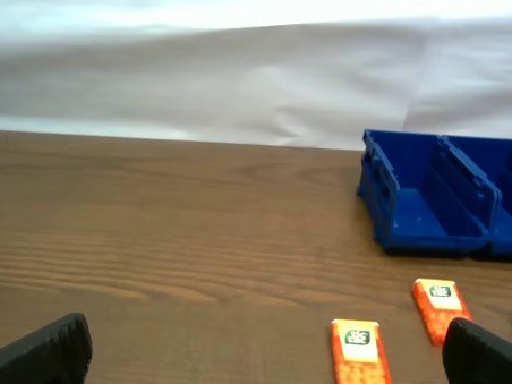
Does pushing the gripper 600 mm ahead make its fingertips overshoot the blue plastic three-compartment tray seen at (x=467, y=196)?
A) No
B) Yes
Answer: B)
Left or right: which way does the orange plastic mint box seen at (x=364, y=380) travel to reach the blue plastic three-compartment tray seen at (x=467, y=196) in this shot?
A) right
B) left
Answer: A)
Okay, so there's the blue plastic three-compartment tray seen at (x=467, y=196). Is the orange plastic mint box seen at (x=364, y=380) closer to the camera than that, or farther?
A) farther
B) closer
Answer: B)
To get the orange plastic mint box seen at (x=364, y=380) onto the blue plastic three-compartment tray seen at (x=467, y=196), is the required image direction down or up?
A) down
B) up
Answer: B)
